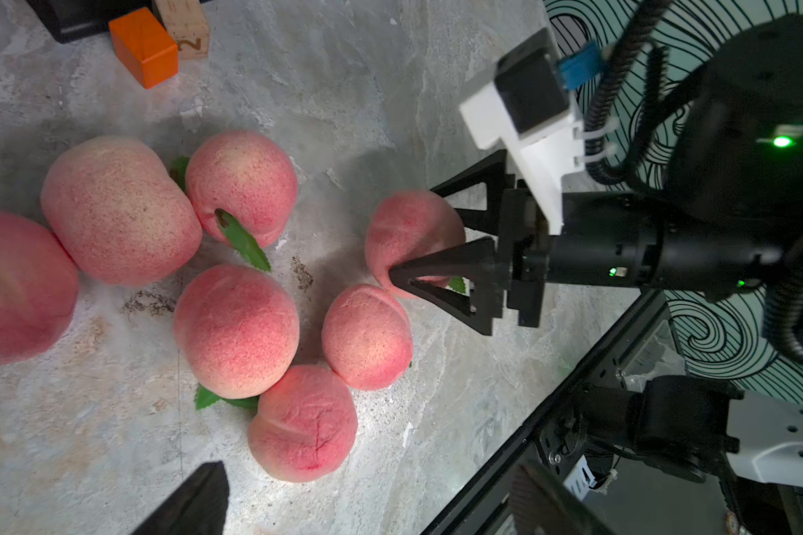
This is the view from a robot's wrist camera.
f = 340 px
Q: If the picture were mirrored horizontally, on which side of the wooden block at <177, 9> would the peach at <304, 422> show up, right or left? Answer in JSON.
A: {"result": "left"}
Q: To stop the peach from being pushed sideways into the orange cube at <144, 44>, which side of the peach should a stopper go on, left or right, as the camera sees it? Answer in JSON.
A: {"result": "left"}
Q: If the goal is to get the wooden block at <177, 9> farther from the photo's vertical midline, should I tap its left or right side? Answer in JSON.
A: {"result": "right"}
